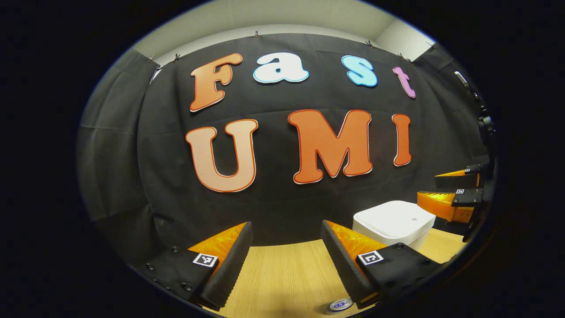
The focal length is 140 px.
What's the range from the camera to pixel column 312, row 229? Round it. Roughly 53 cm from the viewpoint.
What is the true 3D distance from pixel column 312, row 229 to pixel column 277, row 144? Round it. That's roughly 42 cm.
Could you tell me how far apart pixel column 248, row 74 and pixel column 286, row 168 really are? Round it. Just about 49 cm.
Length of the straight line joining pixel column 201, row 140 and pixel column 281, row 211? Round it. Estimated: 45 cm.
Is distance camera to pixel column 201, row 140 smaller than 100 cm? Write 1 for yes and 0 for no. 1
I want to know how far pixel column 277, row 144 is from the camera. Round it. Estimated at 50 cm.
What is the depth value of pixel column 281, row 211? Round it. 51 cm, roughly.
